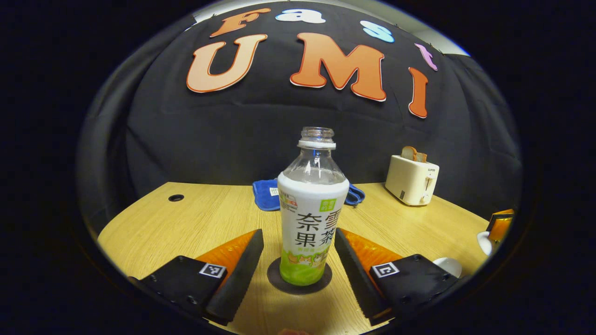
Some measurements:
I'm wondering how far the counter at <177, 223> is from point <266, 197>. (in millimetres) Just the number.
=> 272
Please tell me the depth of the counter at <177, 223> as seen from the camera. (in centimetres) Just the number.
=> 25
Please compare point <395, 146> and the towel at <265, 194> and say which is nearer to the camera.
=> towel at <265, 194>
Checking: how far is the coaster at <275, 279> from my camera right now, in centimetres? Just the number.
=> 15
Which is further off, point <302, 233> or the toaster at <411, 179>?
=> toaster at <411, 179>
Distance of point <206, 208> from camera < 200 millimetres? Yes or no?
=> No.
